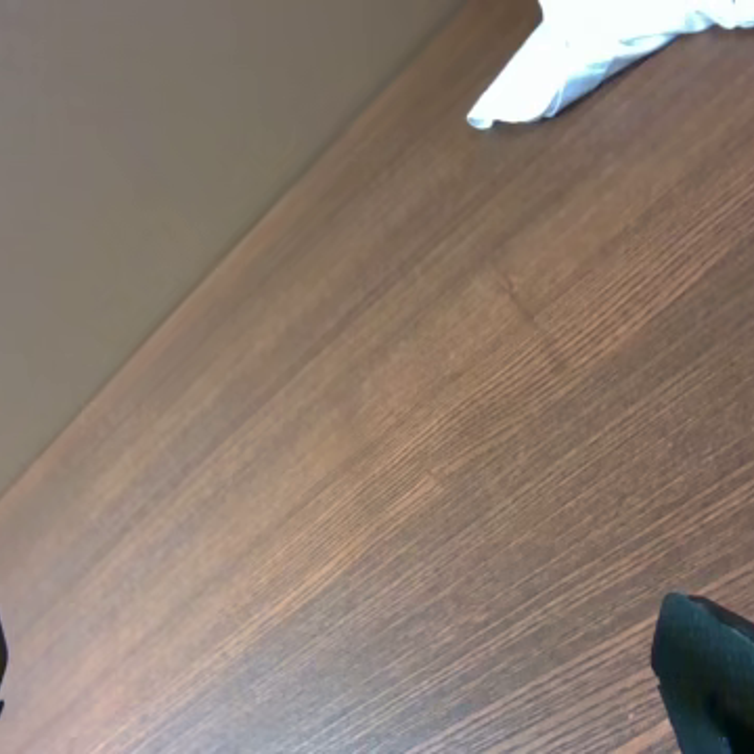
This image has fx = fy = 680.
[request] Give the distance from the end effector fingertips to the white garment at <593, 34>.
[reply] The straight-line distance between the gripper tips and the white garment at <593, 34> is 0.383m.
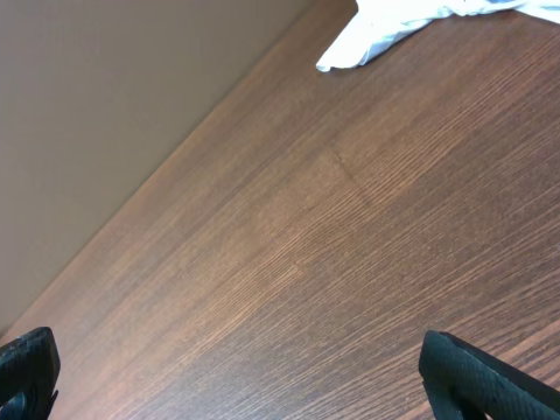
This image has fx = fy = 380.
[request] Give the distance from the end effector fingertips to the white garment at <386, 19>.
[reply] The straight-line distance between the gripper tips and the white garment at <386, 19> is 0.383m.
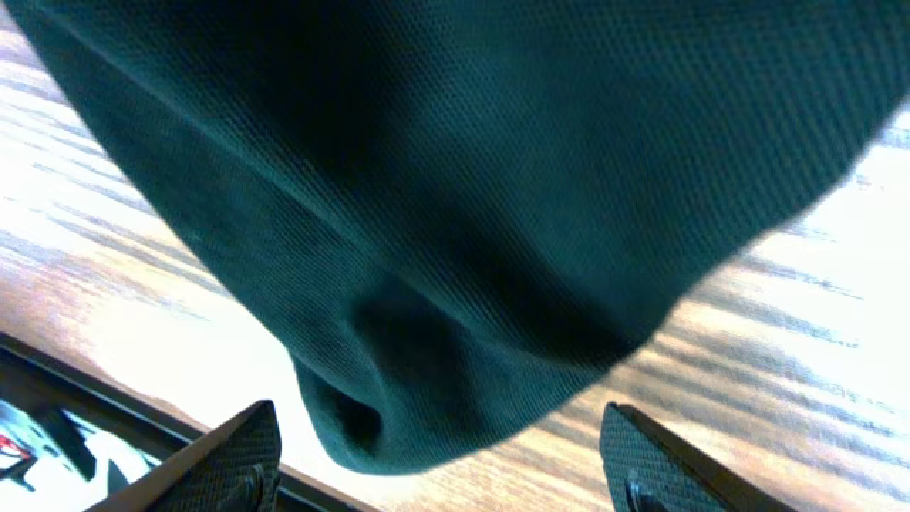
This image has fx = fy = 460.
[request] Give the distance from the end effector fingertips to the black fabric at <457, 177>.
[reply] The straight-line distance between the gripper tips and the black fabric at <457, 177> is 0.051m.
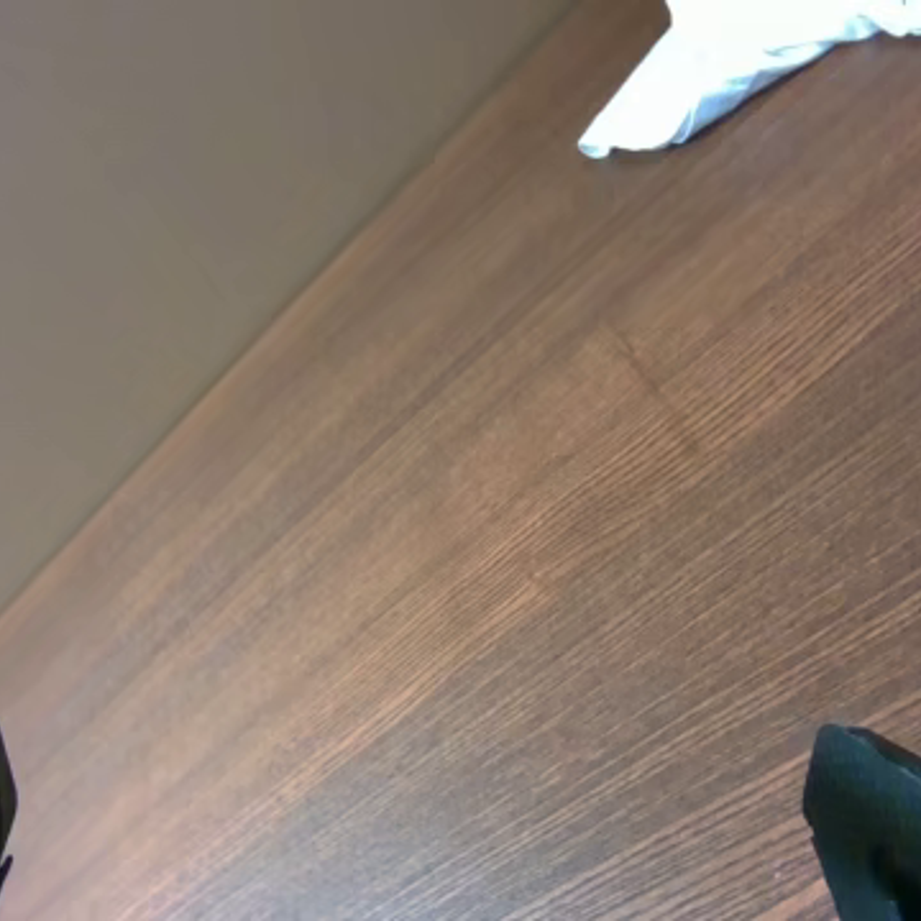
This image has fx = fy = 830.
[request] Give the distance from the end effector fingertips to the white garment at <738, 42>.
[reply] The straight-line distance between the gripper tips and the white garment at <738, 42> is 0.381m.
